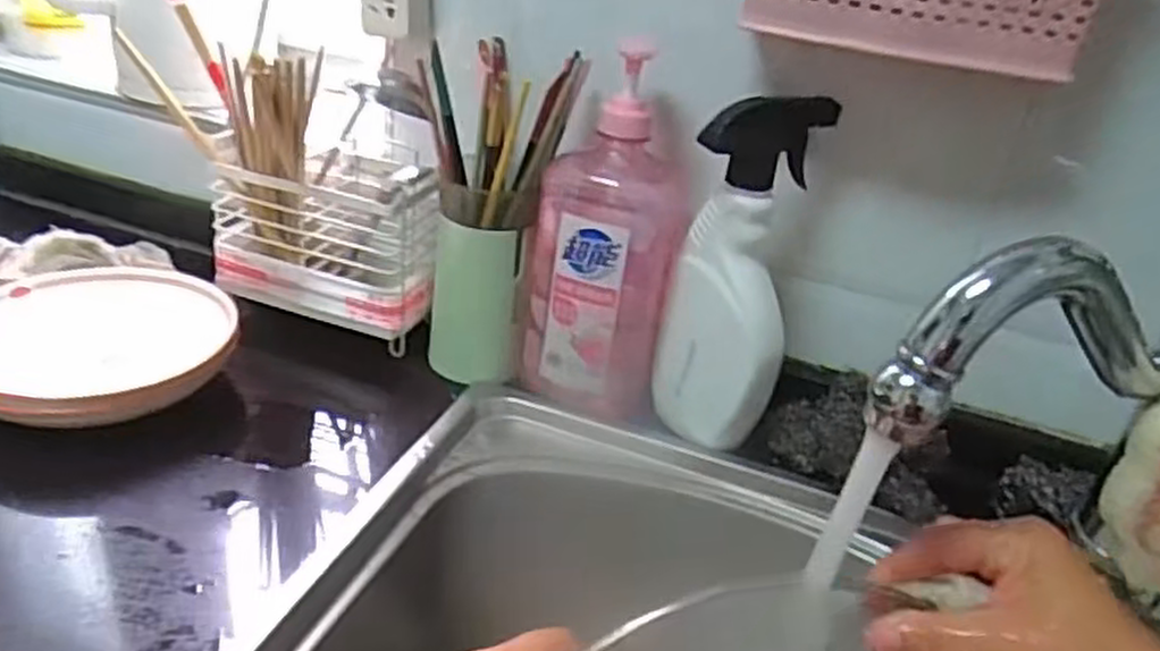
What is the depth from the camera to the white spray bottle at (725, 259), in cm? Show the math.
Edge pixels: (776, 96), (694, 443)
Physical span across the line of sight ≈ 23.8 cm
Apparent span = √((776 − 694)² + (443 − 96)²) = 357 px
Focal length ≈ 870 px
Depth = focal length × physical span / apparent span = 870 × 23.8 / 357 = 58.0 cm
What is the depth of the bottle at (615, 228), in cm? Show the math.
Edge pixels: (651, 45), (564, 404)
Physical span across the line of sight ≈ 25.9 cm
Apparent span = √((651 − 564)² + (404 − 45)²) = 369 px
Depth = focal length × physical span / apparent span = 870 × 25.9 / 369 = 61.1 cm
